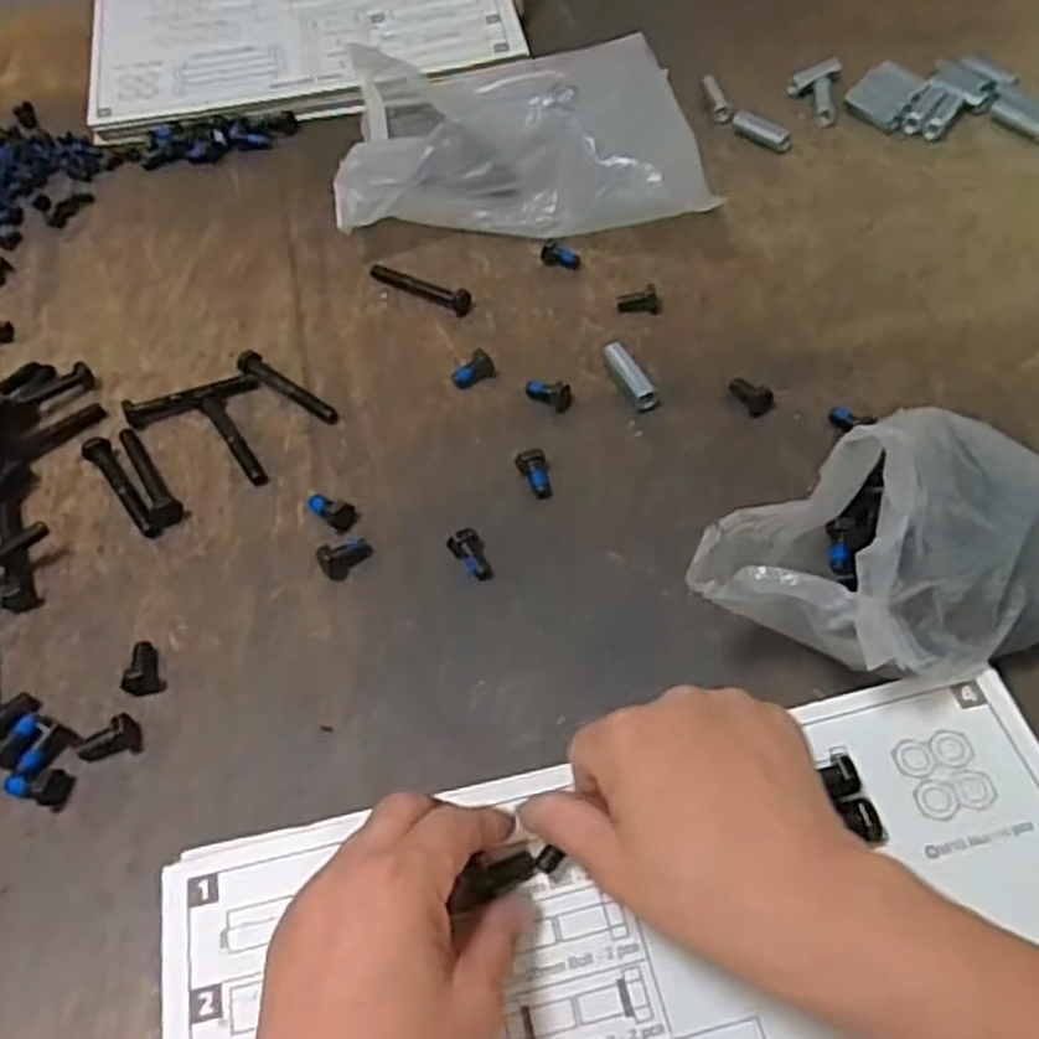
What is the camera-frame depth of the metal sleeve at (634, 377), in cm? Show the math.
Opposite edges: (606, 345), (653, 408)
Actual size parallel to the image plane ~ 4.8 cm
Size in pixels = sqrt((653 - 606)**2 + (408 - 345)**2) = 79 px
Focal length ~ 910 px
Depth = focal length * actual size / size in pixels = 910 * 4.8 / 79 = 55.3 cm
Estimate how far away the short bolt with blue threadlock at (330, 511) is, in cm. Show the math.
Opposite edges: (310, 495), (352, 527)
Actual size parallel to the image plane ~ 2.9 cm
Size in pixels = sqrt((352 - 310)**2 + (527 - 495)**2) = 53 px
Depth = focal length * actual size / size in pixels = 910 * 2.9 / 53 = 49.8 cm
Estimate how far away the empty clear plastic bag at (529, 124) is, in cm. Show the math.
Opposite edges: (334, 180), (702, 163)
Actual size parallel to the image plane ~ 27.2 cm
Size in pixels = sqrt((702 - 334)**2 + (180 - 163)**2) = 368 px
Depth = focal length * actual size / size in pixels = 910 * 27.2 / 368 = 67.3 cm
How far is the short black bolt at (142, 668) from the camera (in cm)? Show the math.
Opposite edges: (142, 640), (142, 696)
Actual size parallel to the image plane ~ 2.8 cm
Size in pixels = 696 - 640 = 56 px
Depth = focal length * actual size / size in pixels = 910 * 2.8 / 56 = 45.5 cm
